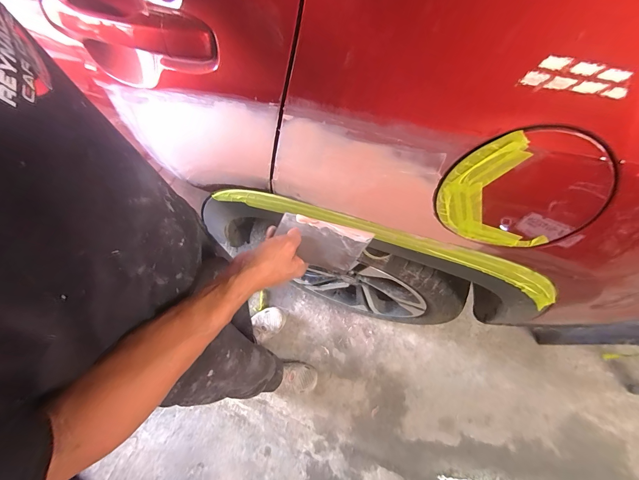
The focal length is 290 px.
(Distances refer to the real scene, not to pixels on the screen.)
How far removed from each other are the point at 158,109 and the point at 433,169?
15.87 inches

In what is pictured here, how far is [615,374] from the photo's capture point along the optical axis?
1.213m

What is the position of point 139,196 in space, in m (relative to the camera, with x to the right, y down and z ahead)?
(-0.182, -0.044, 0.297)

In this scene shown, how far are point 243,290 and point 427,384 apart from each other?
110.6cm

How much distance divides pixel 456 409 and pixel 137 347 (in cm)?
123.1

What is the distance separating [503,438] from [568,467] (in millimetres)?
244

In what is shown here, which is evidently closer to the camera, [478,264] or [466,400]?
[478,264]

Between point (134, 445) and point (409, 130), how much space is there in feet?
4.634

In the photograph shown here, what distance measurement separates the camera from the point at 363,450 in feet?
3.570

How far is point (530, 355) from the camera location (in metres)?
1.205

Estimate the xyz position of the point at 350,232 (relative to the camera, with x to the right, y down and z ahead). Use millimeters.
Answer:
(47, -11, 447)

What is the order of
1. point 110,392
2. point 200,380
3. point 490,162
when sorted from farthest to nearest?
point 200,380
point 490,162
point 110,392

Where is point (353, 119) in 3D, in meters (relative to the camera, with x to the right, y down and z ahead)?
(0.039, -0.141, 0.345)

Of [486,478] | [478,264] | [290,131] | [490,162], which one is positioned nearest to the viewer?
[490,162]

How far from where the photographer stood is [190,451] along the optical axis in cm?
108.7

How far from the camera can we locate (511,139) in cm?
30.7

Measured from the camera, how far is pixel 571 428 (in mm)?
1129

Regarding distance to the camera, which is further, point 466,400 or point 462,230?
point 466,400

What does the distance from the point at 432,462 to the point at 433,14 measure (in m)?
1.324

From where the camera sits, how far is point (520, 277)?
1.549 ft

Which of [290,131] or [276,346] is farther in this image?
[276,346]

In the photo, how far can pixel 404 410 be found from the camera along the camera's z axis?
114.4cm

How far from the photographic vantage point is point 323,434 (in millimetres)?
1101
